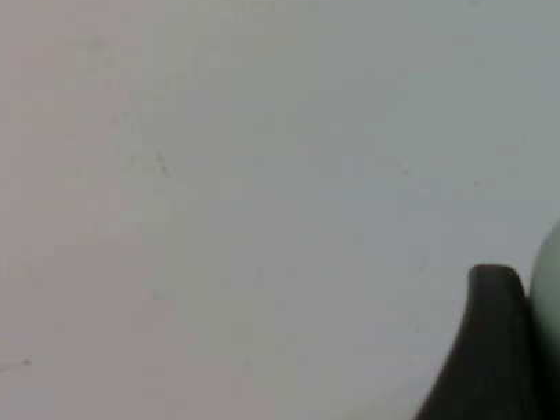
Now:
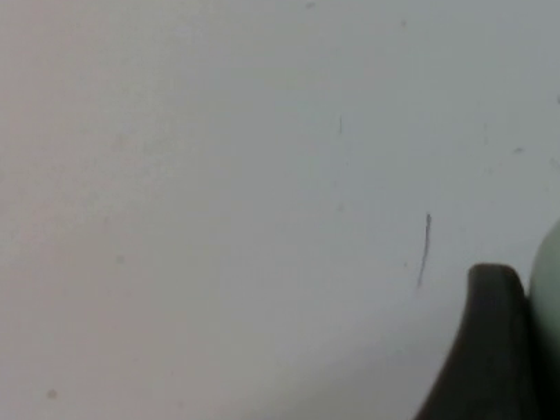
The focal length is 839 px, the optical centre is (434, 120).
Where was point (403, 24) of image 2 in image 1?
[463, 184]
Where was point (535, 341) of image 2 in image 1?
on the gripper
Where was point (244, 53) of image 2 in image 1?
[338, 208]
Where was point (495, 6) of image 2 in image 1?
[539, 169]
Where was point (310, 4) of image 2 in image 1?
[391, 169]
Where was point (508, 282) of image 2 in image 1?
on the gripper
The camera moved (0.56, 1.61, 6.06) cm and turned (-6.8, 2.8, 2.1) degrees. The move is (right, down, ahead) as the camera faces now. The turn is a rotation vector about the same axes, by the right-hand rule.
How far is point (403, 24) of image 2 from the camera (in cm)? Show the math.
Match in image 1: (463, 184)
Lens distortion: small
Without the rotation = (463, 184) rotated by (6.8, -2.8, -2.1) degrees = (422, 84)
Disparity in y = 84 - 24 = 60 px
Pixels from centre = 84 - 120 = -36 px
Depth = (focal length * move down - pixels from centre * move ahead) / disparity = (839 * 1.61 - (-36) * 6.06) / 60 = (1350.79 - (-218.16)) / 60 = 1568.95 / 60 = 26.1 cm
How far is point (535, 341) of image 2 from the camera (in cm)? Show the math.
Match in image 1: it moves with the camera, so can't triangulate
Depth ~ 9.4 cm
